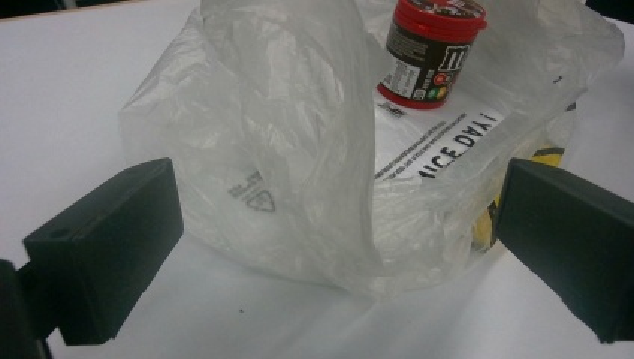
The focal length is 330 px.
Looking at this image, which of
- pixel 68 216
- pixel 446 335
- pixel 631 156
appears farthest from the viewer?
pixel 631 156

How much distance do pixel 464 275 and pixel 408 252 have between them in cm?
4.3

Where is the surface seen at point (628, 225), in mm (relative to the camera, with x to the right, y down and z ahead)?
(53, 8, 55)

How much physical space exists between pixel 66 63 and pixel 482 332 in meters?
0.347

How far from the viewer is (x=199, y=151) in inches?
7.17

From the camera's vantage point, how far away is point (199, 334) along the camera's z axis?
0.134m

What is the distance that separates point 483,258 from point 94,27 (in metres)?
0.385

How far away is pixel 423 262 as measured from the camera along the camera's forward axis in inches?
6.03

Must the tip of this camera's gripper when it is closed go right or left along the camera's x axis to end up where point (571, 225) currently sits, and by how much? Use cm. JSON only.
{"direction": "right", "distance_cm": 4.5}

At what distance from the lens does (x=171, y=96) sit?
0.172 meters

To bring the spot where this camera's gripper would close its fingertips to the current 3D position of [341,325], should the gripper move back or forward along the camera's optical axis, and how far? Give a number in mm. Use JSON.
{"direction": "forward", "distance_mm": 35}

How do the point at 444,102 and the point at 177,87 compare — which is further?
the point at 444,102

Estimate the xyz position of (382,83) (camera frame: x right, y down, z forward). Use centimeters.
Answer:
(5.4, -8.1, 27.0)

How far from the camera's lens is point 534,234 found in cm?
7.1

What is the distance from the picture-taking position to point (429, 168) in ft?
0.732

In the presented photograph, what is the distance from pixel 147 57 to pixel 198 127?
6.18 inches

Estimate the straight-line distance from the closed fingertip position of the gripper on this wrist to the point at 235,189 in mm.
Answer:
94

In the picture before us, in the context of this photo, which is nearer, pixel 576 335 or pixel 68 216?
pixel 68 216

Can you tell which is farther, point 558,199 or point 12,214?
point 12,214

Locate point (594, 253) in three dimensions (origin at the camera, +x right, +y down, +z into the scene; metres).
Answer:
(0.051, 0.014, 0.059)

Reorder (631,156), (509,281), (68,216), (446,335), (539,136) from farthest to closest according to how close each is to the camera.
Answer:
(631,156)
(539,136)
(509,281)
(446,335)
(68,216)

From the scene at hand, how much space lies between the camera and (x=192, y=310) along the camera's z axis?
140mm

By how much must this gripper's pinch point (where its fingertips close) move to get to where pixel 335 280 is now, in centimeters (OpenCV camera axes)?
(0.4, 4.9, 3.6)

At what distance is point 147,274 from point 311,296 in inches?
3.52

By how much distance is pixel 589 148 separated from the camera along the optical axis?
26.6cm

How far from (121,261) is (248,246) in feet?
0.316

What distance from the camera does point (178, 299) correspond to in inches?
5.61
